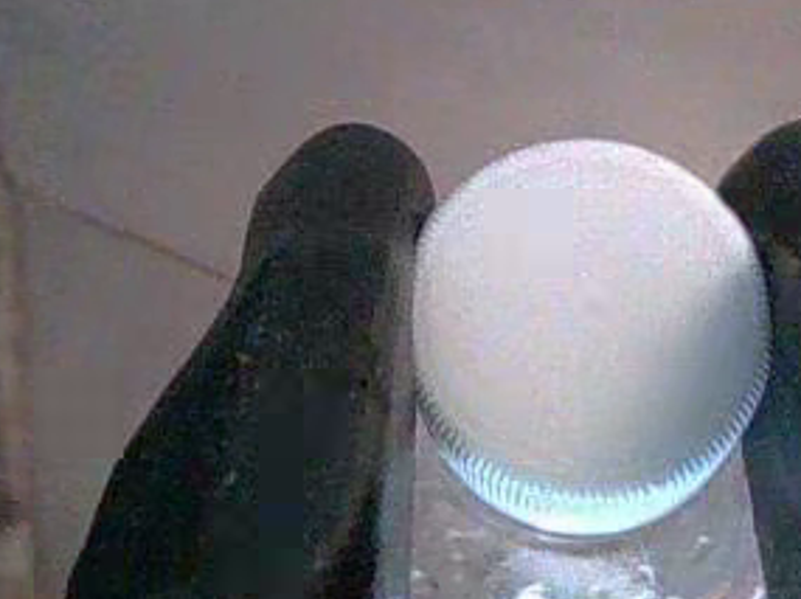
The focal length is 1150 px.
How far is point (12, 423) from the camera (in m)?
0.697
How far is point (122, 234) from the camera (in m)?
0.682
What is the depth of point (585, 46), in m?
0.627
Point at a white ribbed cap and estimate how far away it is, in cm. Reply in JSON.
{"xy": [591, 324], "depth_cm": 8.2}
